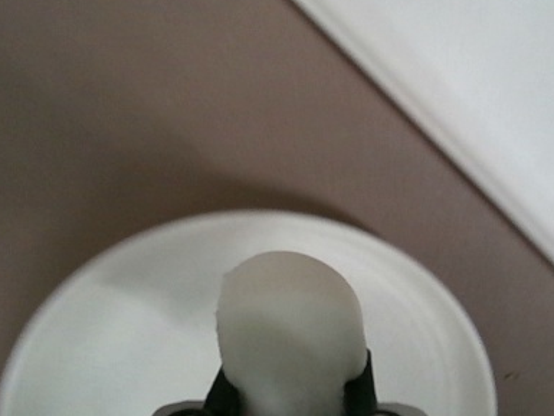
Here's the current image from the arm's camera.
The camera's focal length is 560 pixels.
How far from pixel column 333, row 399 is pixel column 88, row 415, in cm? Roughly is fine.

14

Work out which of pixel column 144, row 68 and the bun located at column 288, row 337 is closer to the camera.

bun located at column 288, row 337

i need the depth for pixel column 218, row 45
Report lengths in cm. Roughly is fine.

21

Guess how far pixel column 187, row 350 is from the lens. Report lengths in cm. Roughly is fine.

24

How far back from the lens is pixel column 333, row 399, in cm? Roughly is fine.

14

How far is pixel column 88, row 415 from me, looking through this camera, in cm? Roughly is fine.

24

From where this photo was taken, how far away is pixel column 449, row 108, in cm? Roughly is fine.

22

